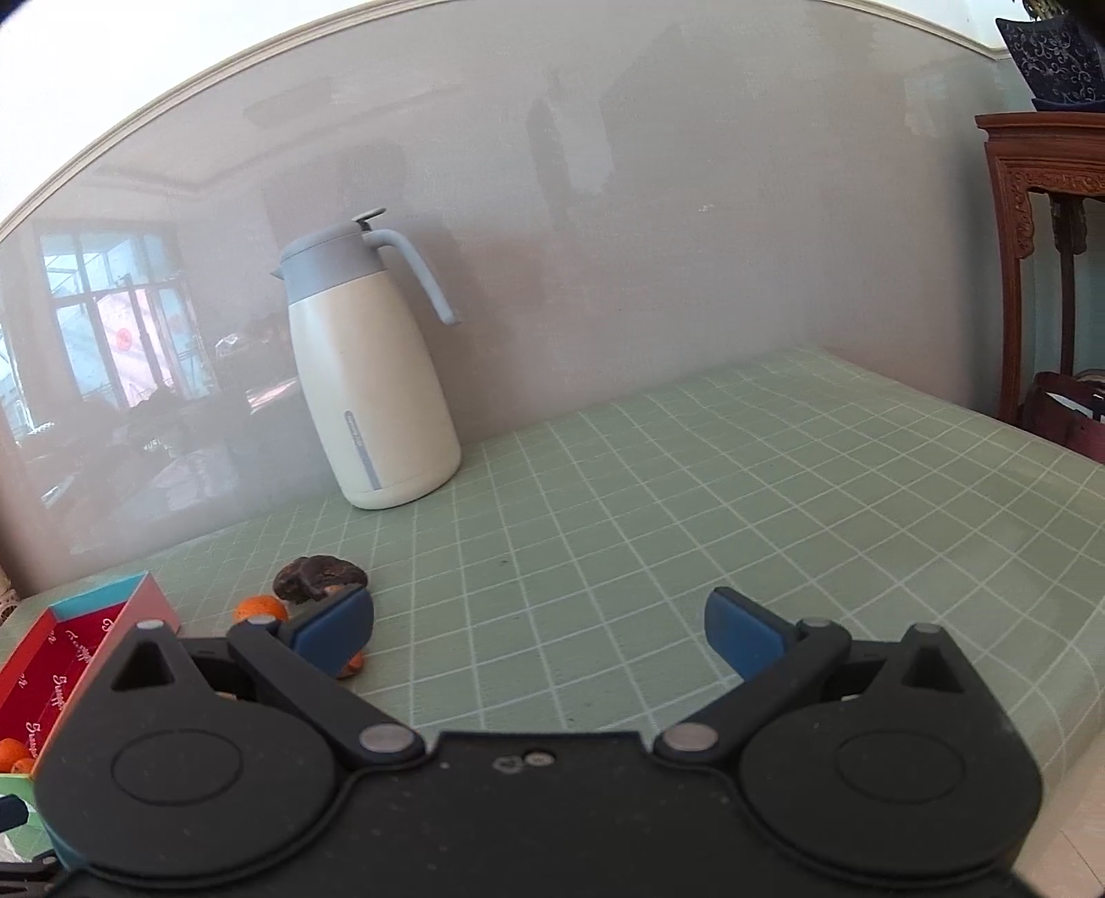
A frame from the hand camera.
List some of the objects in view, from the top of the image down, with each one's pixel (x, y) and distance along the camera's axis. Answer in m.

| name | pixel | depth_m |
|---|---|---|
| white thermos jug | [371, 387] | 0.422 |
| dark brown figurine | [304, 579] | 0.327 |
| orange fruit | [262, 604] | 0.299 |

